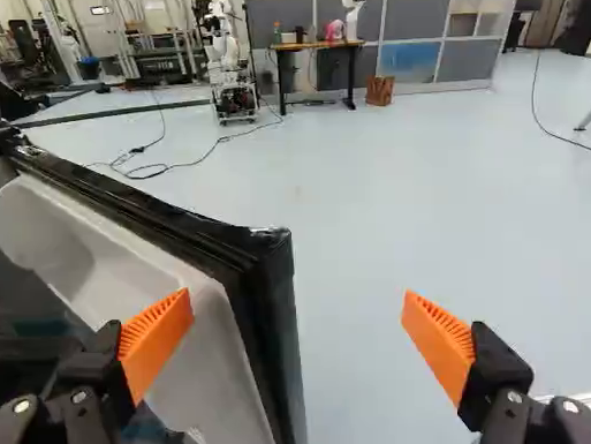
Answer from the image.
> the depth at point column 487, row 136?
8.3 feet.
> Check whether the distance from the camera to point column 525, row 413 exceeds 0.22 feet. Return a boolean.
True
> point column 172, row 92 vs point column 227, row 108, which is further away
Point column 172, row 92.
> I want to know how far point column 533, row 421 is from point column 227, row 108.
11.4 feet.
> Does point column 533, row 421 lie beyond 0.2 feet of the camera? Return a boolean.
True
